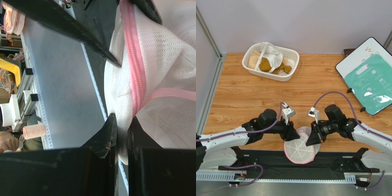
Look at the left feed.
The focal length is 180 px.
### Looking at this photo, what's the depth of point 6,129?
102.4 centimeters

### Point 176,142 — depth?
14.5 centimeters

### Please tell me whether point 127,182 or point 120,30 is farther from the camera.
point 127,182

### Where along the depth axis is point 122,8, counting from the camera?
10.7 centimeters

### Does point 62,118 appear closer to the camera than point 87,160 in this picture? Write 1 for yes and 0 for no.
0

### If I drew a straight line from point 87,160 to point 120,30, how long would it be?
8.9 centimeters

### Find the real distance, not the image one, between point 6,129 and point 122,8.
106.7 centimeters

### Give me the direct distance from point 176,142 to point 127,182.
17.9 centimeters

